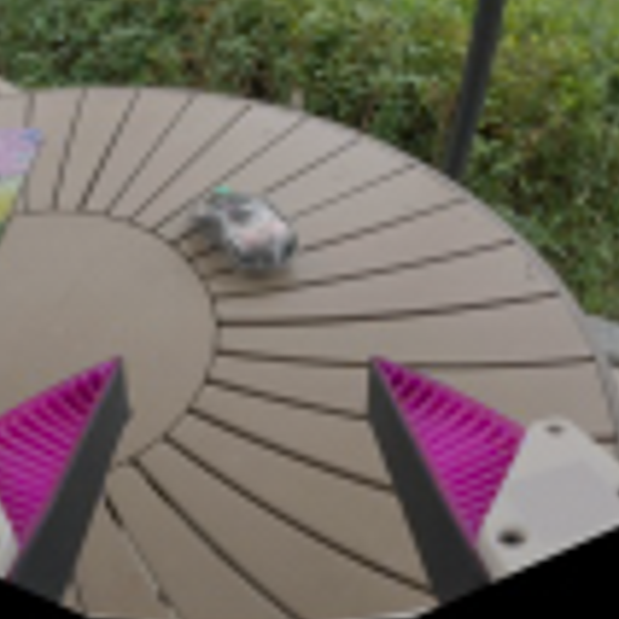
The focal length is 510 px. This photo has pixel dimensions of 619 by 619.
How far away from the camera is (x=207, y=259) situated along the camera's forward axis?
0.388 m

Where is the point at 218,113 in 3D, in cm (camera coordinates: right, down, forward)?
(-10.8, -23.3, 57.5)

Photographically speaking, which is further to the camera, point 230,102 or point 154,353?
point 230,102

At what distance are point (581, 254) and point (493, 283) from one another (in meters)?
1.487

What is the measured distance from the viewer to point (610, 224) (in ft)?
5.343

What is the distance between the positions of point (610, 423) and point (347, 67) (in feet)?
5.226

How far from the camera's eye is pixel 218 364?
32.0 cm

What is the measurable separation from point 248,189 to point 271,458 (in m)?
0.274

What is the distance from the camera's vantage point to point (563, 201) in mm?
1623

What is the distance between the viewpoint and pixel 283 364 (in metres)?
0.329

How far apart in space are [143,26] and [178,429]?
2.193 m

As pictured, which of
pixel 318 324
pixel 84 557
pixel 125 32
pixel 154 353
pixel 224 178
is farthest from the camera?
pixel 125 32

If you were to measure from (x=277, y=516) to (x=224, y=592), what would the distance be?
53mm

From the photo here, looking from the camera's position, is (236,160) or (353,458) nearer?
(353,458)

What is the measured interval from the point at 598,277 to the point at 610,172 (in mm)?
374

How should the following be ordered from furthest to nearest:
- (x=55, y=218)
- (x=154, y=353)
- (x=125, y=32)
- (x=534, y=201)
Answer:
1. (x=125, y=32)
2. (x=534, y=201)
3. (x=55, y=218)
4. (x=154, y=353)

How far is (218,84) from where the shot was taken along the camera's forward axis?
5.959 feet

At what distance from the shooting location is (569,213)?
1.622 meters

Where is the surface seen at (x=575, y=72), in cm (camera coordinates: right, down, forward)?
(94.2, -73.3, 144.5)

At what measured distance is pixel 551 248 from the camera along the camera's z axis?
164.7cm

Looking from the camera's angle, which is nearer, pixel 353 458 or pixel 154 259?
pixel 353 458

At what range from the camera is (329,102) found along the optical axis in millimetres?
1715

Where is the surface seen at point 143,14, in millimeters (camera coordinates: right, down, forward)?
(-743, -1299, 1928)
